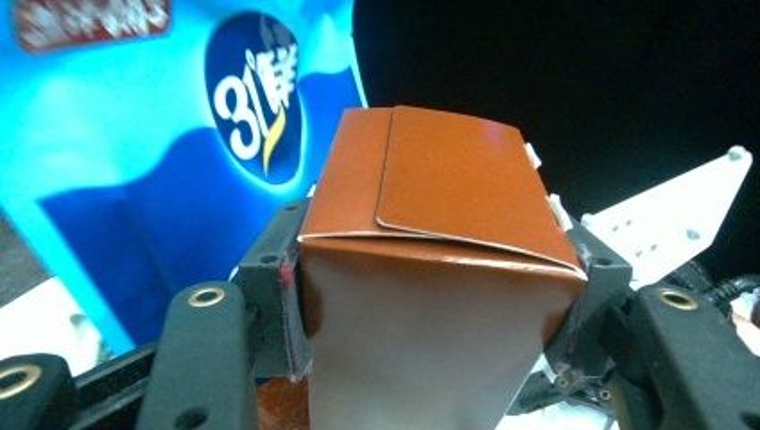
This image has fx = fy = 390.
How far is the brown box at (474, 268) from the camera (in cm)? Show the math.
True span ≈ 5.3 cm
Endpoints: (303, 268), (579, 268)
Span in pixels = 579 − 303 = 276 px
Depth = focal length × true span / span in pixels = 390 × 5.3 / 276 = 7.5 cm
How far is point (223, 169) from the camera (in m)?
0.125
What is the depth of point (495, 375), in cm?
9.1
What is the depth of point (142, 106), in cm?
9.8
